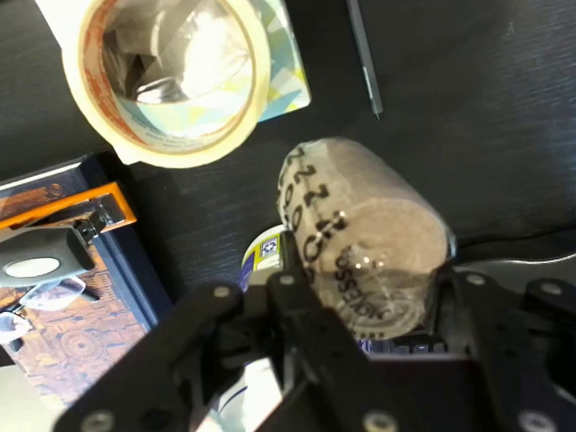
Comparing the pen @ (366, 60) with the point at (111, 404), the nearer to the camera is the point at (111, 404).
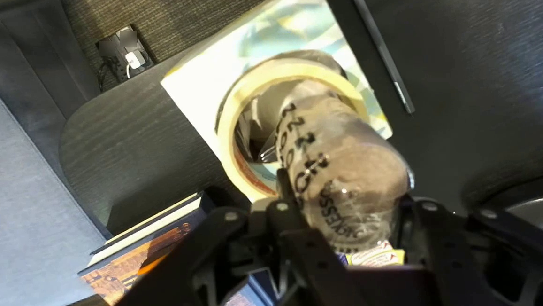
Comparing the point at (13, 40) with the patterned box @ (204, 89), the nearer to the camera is the patterned box @ (204, 89).
